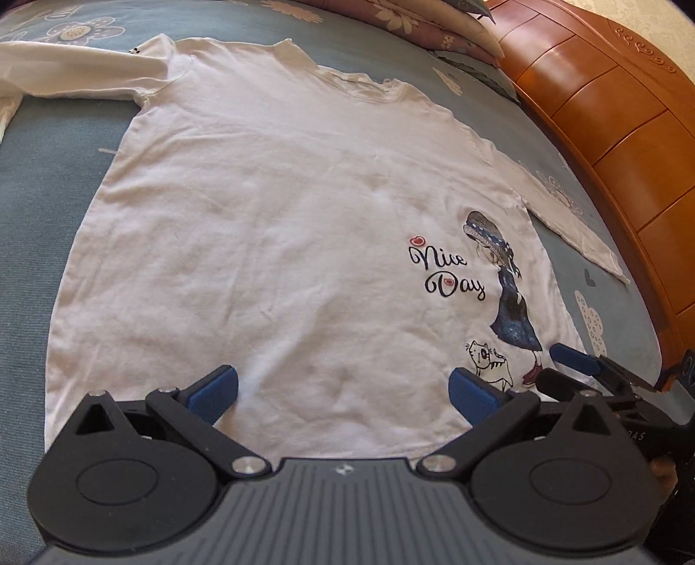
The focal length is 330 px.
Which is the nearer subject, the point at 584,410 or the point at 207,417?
the point at 584,410

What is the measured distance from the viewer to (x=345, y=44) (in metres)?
0.48

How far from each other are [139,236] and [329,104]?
25.9 centimetres

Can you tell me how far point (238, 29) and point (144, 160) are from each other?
0.35m

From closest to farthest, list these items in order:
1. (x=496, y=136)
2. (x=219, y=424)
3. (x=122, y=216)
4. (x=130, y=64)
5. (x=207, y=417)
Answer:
1. (x=207, y=417)
2. (x=219, y=424)
3. (x=122, y=216)
4. (x=130, y=64)
5. (x=496, y=136)

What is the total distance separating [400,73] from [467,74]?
55.2cm

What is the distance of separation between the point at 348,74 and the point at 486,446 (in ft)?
1.55

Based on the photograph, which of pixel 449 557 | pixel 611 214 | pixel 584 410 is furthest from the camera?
pixel 611 214

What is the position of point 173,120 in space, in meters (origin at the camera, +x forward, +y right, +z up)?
(0.203, -0.134, 0.136)

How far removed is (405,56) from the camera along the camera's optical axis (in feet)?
1.96

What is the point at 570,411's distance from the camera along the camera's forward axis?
6.9 centimetres

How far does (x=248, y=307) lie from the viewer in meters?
0.17

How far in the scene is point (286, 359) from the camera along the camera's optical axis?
0.16m

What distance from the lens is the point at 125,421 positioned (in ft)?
0.22

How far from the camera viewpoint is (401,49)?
0.64 meters

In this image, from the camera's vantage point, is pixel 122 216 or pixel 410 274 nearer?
pixel 122 216

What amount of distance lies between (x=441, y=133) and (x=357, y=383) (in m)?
0.38

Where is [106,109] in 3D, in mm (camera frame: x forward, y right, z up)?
(182, -198, 153)

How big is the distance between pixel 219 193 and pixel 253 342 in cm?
10.3

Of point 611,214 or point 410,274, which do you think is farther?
point 611,214

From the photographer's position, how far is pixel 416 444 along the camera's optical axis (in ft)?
0.56

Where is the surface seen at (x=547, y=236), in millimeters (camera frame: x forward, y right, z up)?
(402, 300, 83)

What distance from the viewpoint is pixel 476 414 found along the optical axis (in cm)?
11.0
